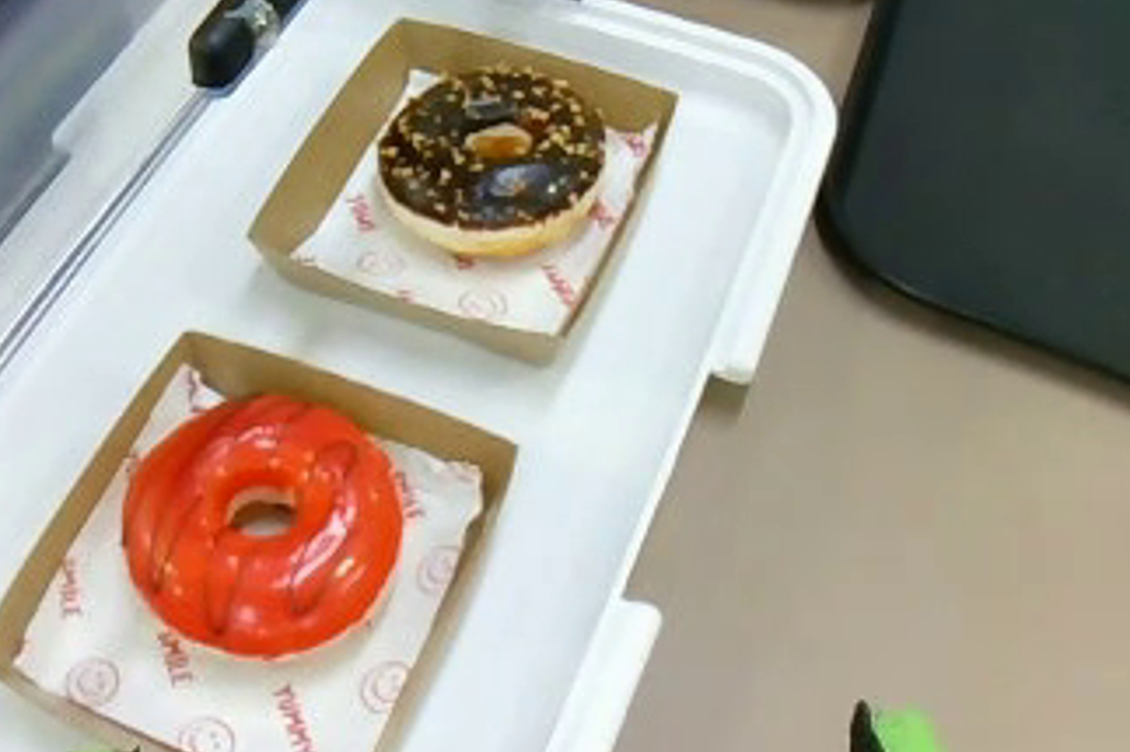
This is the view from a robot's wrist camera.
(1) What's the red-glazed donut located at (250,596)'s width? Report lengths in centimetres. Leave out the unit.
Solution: 9.1
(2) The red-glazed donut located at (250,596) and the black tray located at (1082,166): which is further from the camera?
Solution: black tray
